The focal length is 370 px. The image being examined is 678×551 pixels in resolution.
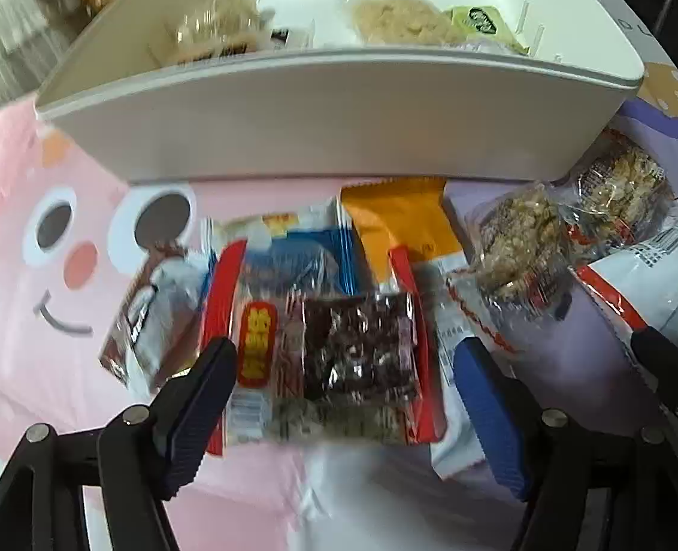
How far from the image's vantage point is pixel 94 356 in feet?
0.59

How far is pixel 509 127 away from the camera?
13.8 cm

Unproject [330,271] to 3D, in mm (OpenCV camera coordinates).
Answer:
(-3, -2, 144)

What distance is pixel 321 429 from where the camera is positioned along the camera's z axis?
0.14 meters

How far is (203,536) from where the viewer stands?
140 mm

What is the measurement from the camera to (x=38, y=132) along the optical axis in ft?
0.91

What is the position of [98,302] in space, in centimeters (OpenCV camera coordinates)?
(-14.7, 1.9, 19.2)

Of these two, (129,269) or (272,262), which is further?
(129,269)

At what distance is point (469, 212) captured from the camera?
180 mm

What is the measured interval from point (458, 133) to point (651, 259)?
10.5cm

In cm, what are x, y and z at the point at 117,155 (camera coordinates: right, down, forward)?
(-13.1, -6.9, 18.2)

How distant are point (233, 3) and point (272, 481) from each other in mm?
338

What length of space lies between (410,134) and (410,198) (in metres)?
0.03

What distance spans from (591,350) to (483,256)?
0.08 meters

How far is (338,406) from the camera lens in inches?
5.09

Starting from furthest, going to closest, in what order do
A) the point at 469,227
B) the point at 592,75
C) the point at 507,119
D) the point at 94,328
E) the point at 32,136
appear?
the point at 32,136 > the point at 94,328 > the point at 469,227 > the point at 507,119 > the point at 592,75

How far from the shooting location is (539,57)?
0.20 metres

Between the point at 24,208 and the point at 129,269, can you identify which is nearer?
the point at 129,269

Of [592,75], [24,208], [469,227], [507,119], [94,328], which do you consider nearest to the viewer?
[592,75]

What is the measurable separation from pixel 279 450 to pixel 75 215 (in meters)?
0.22

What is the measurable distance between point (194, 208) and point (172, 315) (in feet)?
0.23

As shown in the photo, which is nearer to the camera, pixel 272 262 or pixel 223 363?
pixel 223 363

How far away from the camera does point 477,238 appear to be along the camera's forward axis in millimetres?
152
